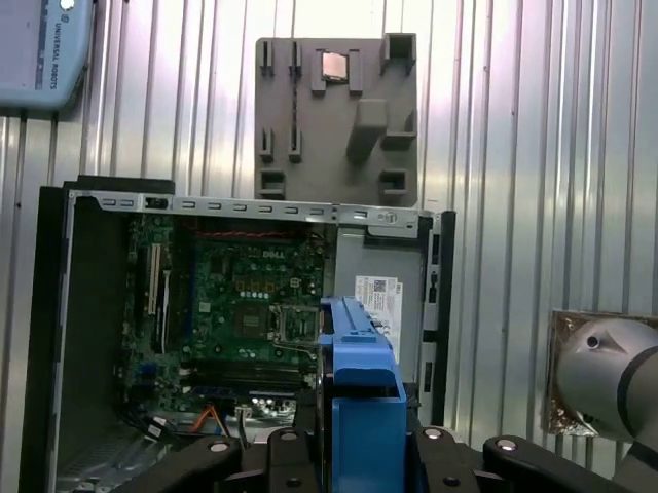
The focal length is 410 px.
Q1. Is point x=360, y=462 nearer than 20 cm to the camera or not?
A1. Yes.

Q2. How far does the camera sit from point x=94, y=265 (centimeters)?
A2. 40.5

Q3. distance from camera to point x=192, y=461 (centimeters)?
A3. 10.4

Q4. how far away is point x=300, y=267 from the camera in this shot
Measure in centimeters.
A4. 50.5

